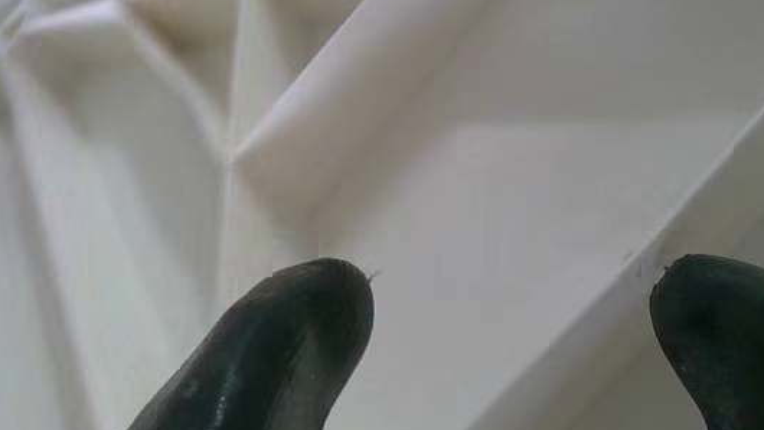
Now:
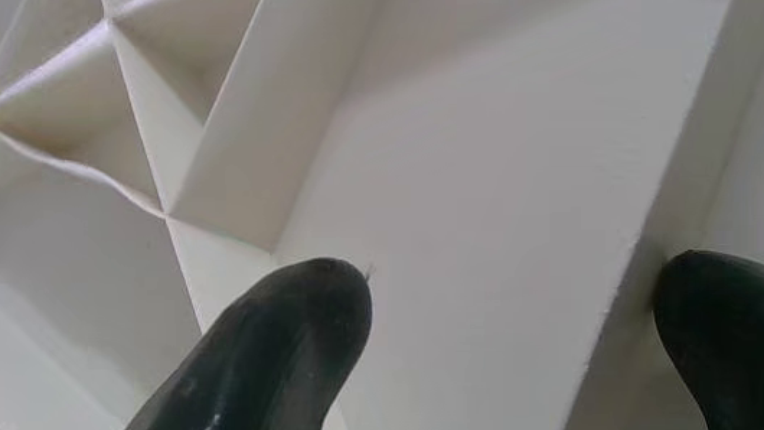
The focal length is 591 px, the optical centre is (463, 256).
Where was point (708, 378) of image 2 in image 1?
on the gripper
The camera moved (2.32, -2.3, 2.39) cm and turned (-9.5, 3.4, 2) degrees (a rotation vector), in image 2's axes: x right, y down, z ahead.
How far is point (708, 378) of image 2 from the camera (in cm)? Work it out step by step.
Match in image 1: it moves with the camera, so can't triangulate
Depth by eye: about 8.3 cm
